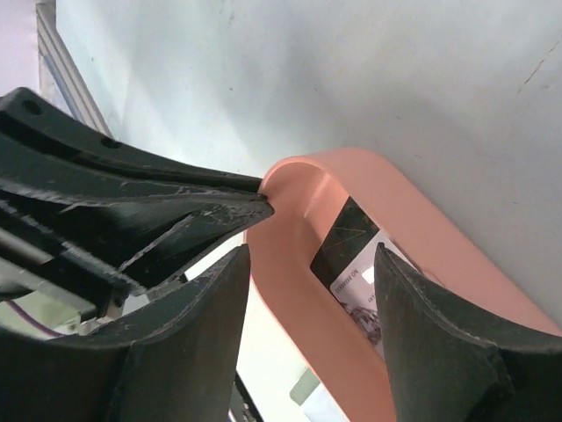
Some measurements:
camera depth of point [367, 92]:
17.4 cm
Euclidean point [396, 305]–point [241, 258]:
5.5 cm
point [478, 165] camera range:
14.3 cm
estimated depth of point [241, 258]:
13.5 cm
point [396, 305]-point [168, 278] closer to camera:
point [396, 305]
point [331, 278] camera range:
21.2 cm
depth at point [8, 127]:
16.3 cm
